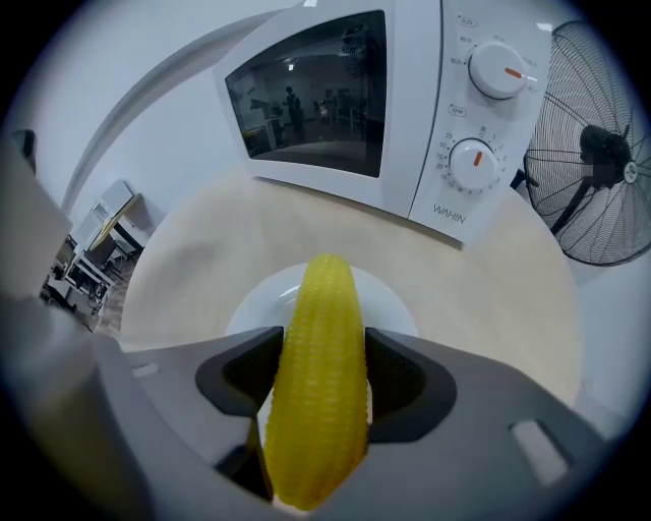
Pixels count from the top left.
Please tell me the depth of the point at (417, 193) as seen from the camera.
about 14.1 centimetres

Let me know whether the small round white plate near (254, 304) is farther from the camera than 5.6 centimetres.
yes

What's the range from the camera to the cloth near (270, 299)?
I can't find the cloth in this picture.

